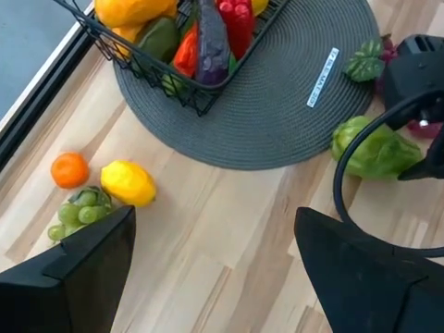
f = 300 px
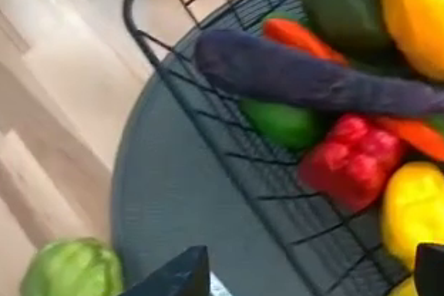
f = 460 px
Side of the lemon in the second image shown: right.
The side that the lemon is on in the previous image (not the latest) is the left.
